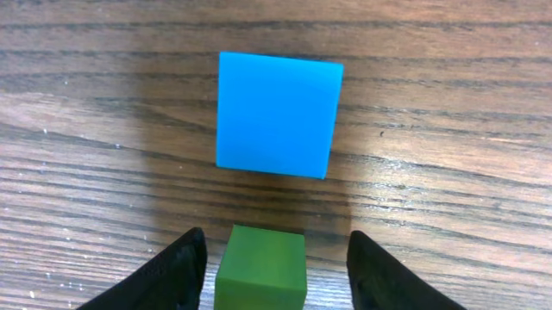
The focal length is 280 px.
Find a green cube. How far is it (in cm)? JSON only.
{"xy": [261, 275], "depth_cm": 7.9}
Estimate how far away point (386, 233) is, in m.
0.100
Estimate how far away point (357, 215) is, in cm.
9.8
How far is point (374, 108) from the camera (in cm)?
8.7
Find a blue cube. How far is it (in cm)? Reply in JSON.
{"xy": [279, 90], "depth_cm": 5.9}
